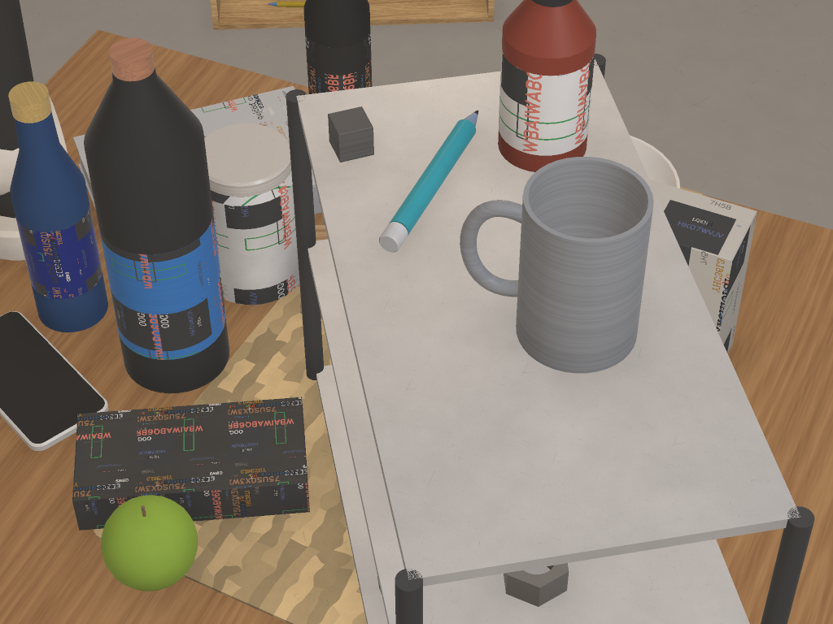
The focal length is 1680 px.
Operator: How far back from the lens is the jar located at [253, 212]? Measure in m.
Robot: 1.37 m
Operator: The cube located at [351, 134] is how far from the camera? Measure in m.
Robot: 1.12 m
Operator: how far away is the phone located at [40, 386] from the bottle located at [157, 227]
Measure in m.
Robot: 0.21 m
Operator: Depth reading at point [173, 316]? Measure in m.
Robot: 1.31 m
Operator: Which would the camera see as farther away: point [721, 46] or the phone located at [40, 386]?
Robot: point [721, 46]
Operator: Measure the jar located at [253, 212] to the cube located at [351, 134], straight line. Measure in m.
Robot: 0.26 m
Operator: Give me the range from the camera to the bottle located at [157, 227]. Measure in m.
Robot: 1.25 m
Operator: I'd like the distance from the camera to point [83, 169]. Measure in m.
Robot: 1.57 m
